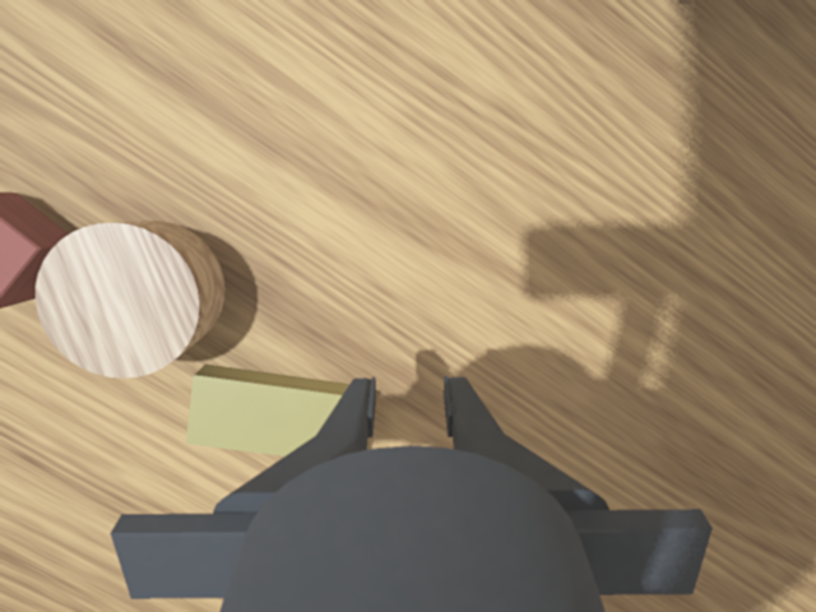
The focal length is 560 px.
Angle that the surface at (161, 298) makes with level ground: 0 deg
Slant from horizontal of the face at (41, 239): 90 deg
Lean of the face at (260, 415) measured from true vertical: 90 deg
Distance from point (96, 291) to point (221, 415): 6 cm
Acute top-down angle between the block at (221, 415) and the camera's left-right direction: 10 deg
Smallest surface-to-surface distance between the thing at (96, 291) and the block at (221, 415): 1 cm
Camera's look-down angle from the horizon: 79 deg
